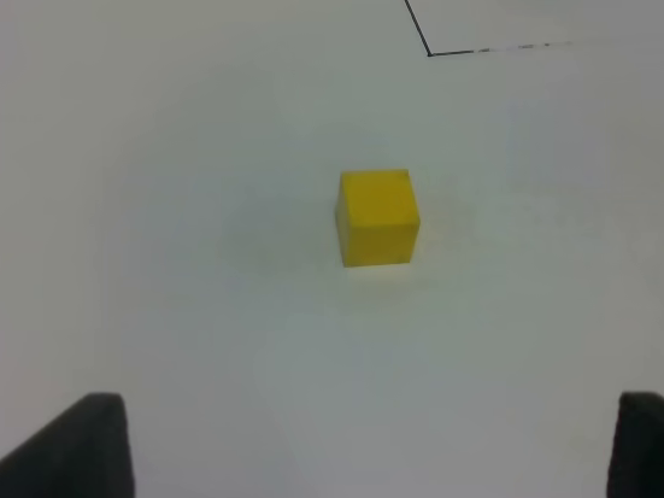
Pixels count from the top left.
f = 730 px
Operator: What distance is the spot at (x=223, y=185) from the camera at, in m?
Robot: 0.430 metres
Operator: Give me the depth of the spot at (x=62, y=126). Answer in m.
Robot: 0.456 metres
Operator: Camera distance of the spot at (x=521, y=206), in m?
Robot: 0.422 metres
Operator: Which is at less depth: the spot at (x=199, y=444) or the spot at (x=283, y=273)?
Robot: the spot at (x=199, y=444)
